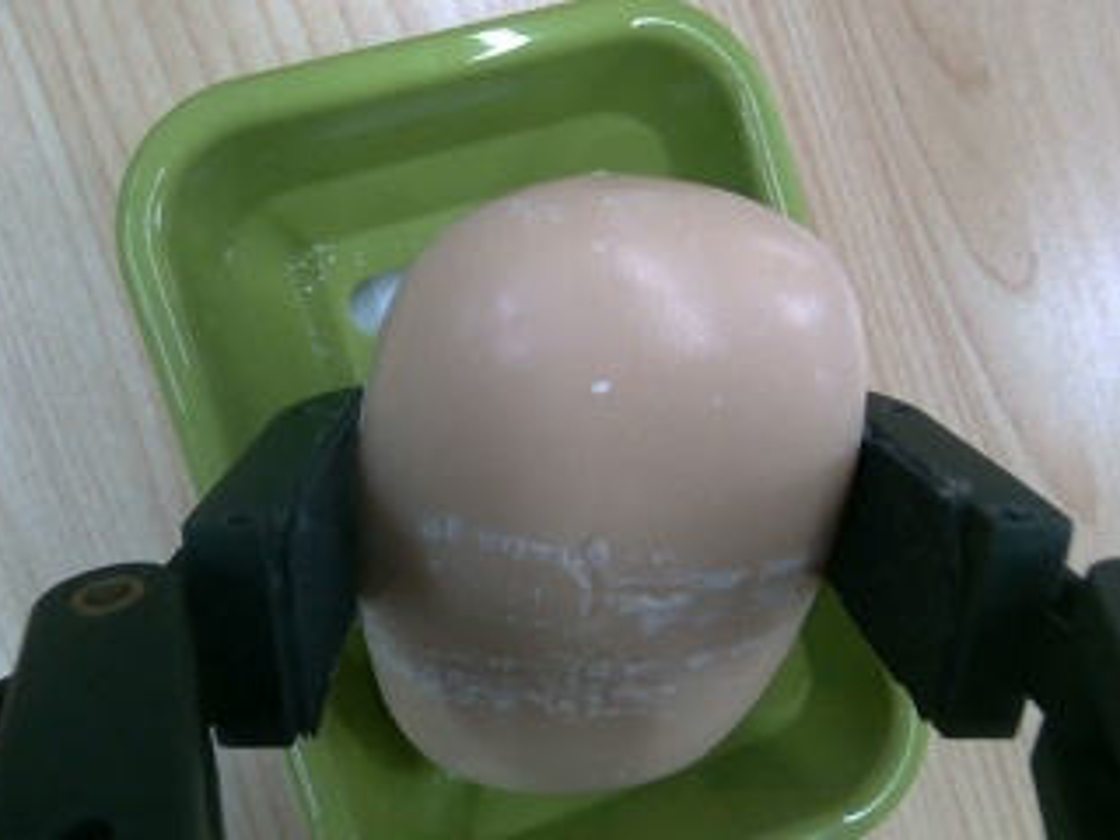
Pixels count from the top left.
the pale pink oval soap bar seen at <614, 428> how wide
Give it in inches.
2.1 in

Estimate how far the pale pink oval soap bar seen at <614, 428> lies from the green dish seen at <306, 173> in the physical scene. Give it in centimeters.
6.8 cm

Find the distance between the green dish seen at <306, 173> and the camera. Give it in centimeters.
11.3 cm

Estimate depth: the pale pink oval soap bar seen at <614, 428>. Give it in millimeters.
75 mm

